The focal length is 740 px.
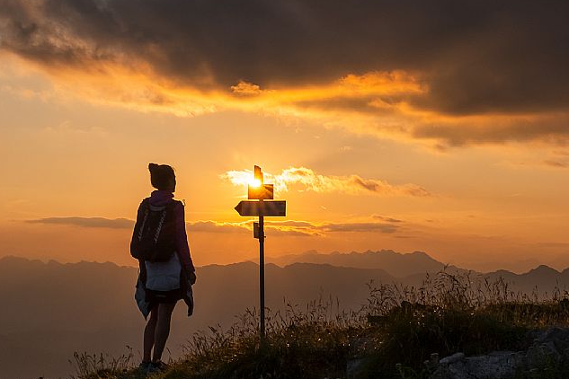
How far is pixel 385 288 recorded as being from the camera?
35.8 feet

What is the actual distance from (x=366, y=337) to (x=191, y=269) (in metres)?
2.84

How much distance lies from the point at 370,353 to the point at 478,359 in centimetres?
158

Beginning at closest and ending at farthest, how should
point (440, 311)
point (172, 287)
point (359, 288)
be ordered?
point (440, 311) < point (172, 287) < point (359, 288)

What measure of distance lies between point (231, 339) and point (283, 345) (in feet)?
4.86

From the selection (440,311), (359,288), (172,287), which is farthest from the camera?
(359,288)

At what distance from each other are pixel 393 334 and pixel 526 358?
1.87 meters

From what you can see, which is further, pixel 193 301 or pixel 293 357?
pixel 193 301

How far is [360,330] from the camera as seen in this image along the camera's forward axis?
11.1 meters

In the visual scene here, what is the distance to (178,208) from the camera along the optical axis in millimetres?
11149

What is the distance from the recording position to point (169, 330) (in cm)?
1154

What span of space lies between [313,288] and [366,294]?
8.25ft

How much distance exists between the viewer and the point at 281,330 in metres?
10.7

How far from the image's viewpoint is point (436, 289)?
34.9 ft

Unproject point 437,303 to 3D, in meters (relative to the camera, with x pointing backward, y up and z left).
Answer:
(-10.15, -1.59, -2.13)

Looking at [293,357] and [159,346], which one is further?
[159,346]

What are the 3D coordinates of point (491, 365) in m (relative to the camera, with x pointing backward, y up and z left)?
(-7.76, -1.89, -2.22)

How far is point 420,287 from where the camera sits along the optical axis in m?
10.8

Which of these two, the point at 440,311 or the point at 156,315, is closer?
the point at 440,311

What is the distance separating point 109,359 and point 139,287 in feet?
4.56

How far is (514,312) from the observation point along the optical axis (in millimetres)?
11702

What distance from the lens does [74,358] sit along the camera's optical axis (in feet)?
39.2

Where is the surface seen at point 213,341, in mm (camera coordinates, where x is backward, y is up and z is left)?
(-11176, -2286, 1055)
